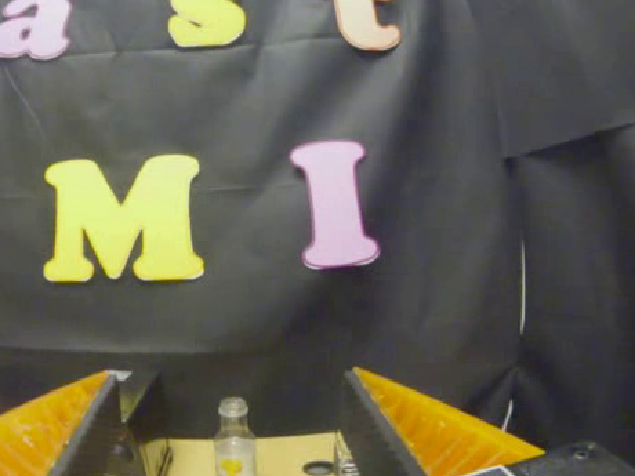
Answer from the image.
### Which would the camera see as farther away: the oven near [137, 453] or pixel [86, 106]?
I think pixel [86, 106].

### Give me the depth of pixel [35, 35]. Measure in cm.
Close to 76.0 centimetres.

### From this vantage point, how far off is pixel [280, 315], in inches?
The camera is 32.4 inches from pixel [280, 315].

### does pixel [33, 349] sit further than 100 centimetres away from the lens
No.

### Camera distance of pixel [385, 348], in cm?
That's 86.5 centimetres.

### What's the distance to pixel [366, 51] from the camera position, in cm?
Around 90.0 centimetres.

